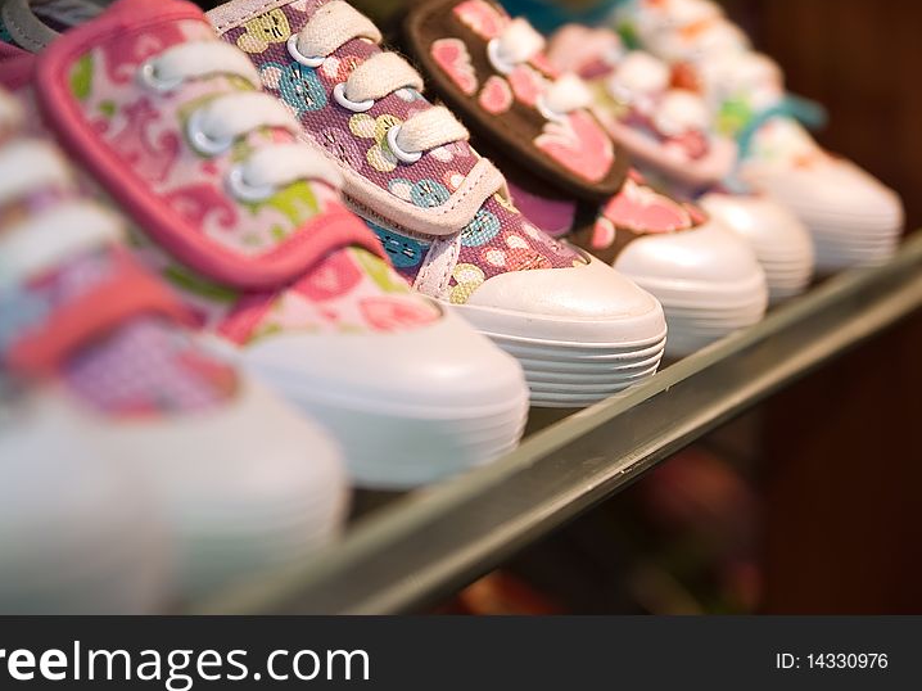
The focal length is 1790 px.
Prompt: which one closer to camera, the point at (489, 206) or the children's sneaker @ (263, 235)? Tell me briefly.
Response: The children's sneaker @ (263, 235), by the look of it.

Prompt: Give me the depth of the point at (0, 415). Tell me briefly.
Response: Close to 29.5 cm.

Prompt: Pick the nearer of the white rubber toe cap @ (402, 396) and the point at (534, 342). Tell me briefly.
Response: It looks like the white rubber toe cap @ (402, 396) is nearer.

